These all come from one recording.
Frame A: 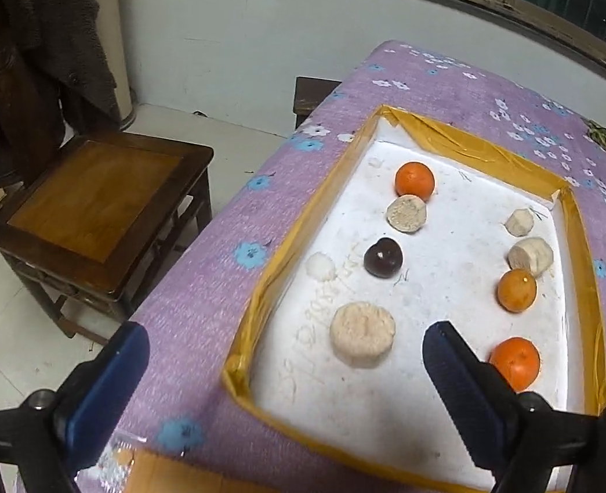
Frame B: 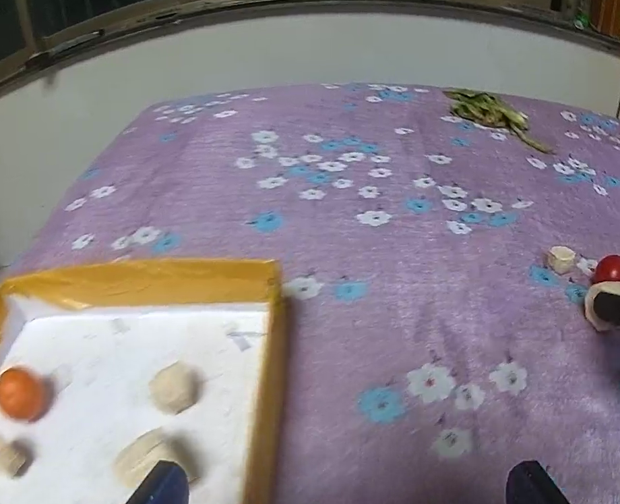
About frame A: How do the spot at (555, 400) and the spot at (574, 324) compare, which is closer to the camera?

the spot at (555, 400)

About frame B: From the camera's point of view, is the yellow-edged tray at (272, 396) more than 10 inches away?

no

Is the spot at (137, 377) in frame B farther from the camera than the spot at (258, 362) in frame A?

yes

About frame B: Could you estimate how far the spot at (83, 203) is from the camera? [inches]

15 inches

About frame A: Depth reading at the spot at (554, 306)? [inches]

9 inches

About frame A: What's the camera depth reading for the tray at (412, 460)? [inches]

6 inches

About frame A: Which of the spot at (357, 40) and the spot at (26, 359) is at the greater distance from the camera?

the spot at (357, 40)

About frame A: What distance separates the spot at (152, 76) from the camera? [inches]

66 inches

